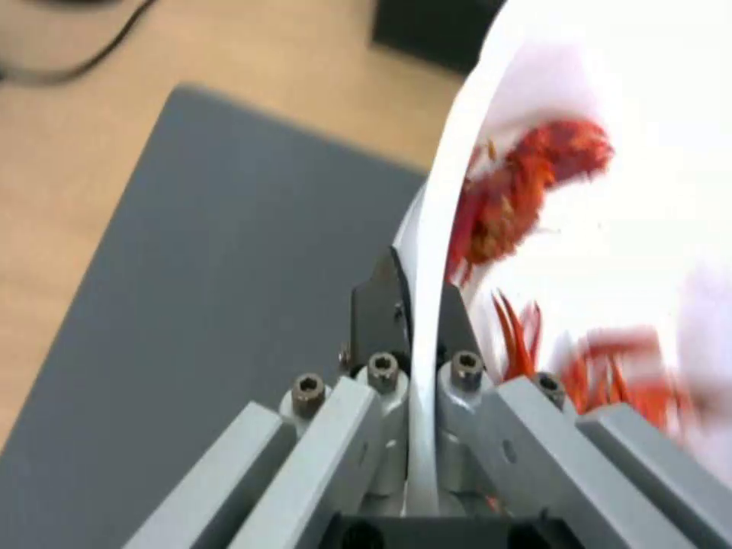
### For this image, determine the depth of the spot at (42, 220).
29.1 centimetres

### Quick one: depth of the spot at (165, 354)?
27.7 centimetres

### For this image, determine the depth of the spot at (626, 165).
20.8 centimetres

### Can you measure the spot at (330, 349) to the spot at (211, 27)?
31.5 centimetres

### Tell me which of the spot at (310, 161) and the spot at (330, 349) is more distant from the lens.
the spot at (310, 161)

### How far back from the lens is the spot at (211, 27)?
42.0 centimetres

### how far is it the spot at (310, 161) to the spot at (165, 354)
19.1 centimetres

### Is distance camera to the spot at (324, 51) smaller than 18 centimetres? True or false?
false

